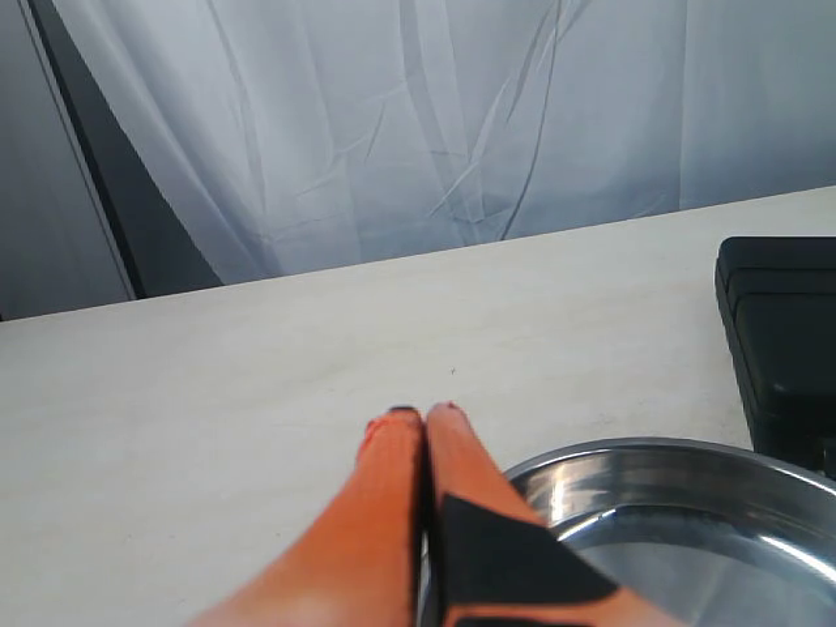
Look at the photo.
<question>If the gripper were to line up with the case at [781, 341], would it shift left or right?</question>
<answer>right</answer>
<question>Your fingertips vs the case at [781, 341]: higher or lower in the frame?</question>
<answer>lower</answer>
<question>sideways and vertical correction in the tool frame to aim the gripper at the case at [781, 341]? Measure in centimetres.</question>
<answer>right: 21.7; down: 9.6</answer>
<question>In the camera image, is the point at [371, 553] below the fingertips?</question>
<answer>yes</answer>
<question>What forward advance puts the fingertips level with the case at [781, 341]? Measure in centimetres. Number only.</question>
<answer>25.1</answer>
